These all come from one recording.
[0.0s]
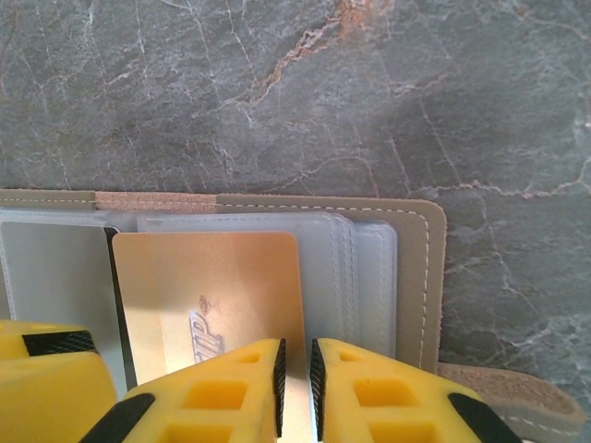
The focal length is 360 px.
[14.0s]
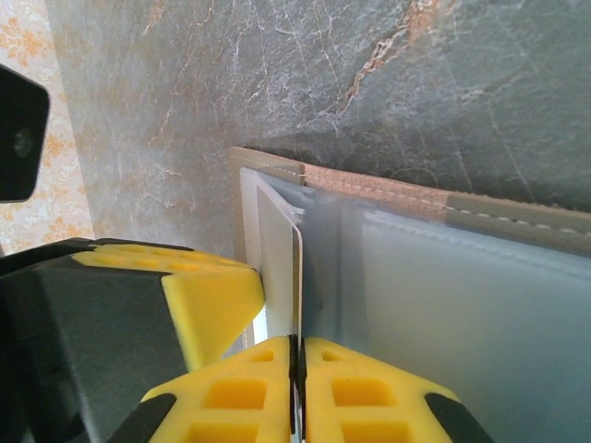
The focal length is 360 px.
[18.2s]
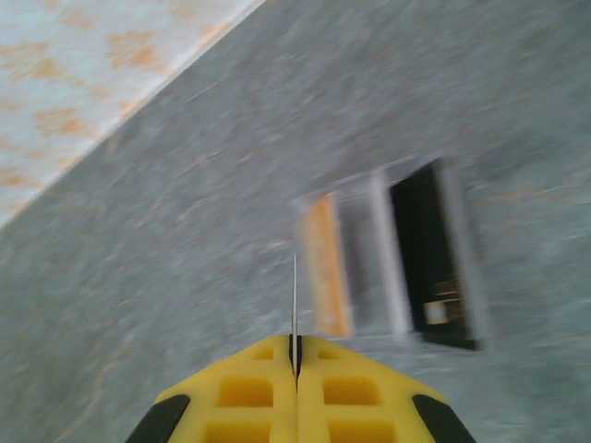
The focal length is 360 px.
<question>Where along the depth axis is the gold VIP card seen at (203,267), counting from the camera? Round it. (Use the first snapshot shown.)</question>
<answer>approx. 0.10 meters</answer>
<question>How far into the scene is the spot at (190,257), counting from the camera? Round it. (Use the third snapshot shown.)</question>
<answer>approx. 0.35 meters</answer>
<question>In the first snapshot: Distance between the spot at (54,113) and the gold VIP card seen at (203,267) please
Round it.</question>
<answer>approx. 0.07 meters</answer>
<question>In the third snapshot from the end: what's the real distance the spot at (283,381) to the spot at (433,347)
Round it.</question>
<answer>approx. 0.04 meters</answer>
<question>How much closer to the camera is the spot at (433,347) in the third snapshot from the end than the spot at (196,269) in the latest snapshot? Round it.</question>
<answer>0.25 meters</answer>
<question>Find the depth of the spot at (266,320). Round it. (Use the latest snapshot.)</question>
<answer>approx. 0.30 meters</answer>
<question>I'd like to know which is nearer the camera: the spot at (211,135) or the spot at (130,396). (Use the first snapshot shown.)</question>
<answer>the spot at (130,396)</answer>
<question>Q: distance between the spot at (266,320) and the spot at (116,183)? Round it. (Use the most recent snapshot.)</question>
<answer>approx. 0.26 meters</answer>
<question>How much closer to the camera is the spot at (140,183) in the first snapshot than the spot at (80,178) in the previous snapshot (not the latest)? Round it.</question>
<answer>0.46 meters</answer>
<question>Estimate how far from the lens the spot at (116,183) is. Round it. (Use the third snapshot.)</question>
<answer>approx. 0.42 meters</answer>
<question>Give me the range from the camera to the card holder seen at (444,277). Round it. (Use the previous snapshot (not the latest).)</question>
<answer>approx. 0.08 meters</answer>
